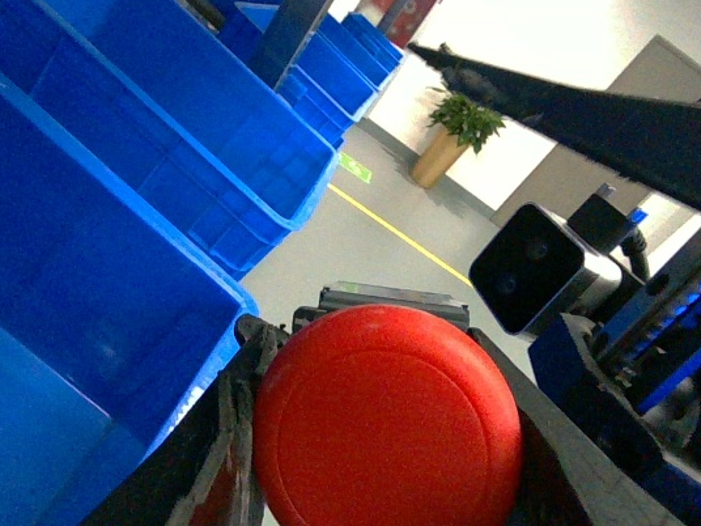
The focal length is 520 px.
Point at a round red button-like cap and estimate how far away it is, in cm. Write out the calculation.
Location: (389, 427)
Endpoints: (254, 420), (518, 420)
Size in the image = 518 − 254 = 264 px
Real size ≈ 3.6 cm
Distance = focal length × real size / size in the image = 520 × 3.6 / 264 = 7.1 cm
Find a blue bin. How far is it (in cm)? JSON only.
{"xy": [66, 319], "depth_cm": 40.2}
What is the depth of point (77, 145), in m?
0.363
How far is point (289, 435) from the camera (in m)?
0.070
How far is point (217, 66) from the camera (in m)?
0.782
